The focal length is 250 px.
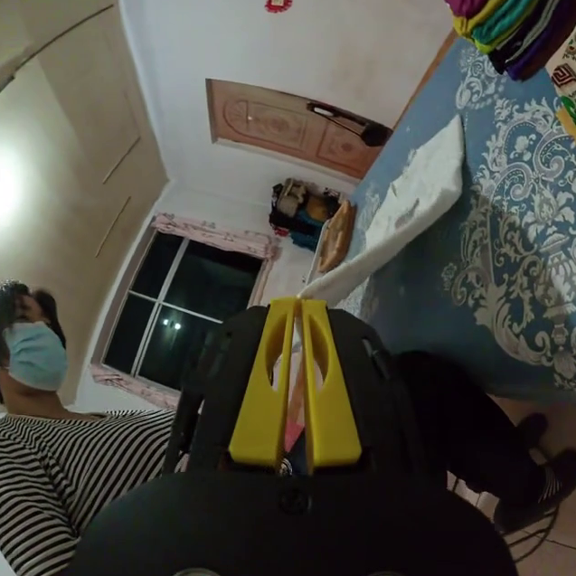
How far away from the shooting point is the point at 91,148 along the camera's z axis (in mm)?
3098

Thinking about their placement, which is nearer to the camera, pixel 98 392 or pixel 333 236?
pixel 333 236

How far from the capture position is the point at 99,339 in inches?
176.55

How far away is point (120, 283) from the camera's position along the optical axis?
4.89 meters

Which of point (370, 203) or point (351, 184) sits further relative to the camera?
point (351, 184)

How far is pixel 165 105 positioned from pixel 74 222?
2669 millimetres

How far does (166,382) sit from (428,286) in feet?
18.11

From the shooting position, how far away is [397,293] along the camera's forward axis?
858 millimetres

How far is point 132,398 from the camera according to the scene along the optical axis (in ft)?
13.98

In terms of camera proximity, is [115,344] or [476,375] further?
[115,344]

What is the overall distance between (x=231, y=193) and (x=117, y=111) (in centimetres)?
316.3

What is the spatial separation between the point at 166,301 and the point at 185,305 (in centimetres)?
46.1

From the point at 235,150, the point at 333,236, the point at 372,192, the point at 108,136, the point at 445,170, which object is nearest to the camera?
the point at 445,170

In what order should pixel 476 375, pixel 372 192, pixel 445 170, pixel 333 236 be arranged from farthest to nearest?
pixel 333 236, pixel 372 192, pixel 445 170, pixel 476 375

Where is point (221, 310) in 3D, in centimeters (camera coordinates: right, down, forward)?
(-146.4, 47.7, 539.5)

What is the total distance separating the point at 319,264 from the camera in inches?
89.27

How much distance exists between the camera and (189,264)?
558.6 cm

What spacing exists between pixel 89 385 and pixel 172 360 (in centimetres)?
201.0

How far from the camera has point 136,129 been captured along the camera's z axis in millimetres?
3898

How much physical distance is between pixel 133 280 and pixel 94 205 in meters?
2.10

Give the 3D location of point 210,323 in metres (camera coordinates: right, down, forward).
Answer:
(-1.668, 0.733, 5.229)

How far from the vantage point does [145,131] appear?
4165 mm

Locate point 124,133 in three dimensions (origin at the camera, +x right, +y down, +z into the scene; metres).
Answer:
(-3.009, -2.891, 3.649)
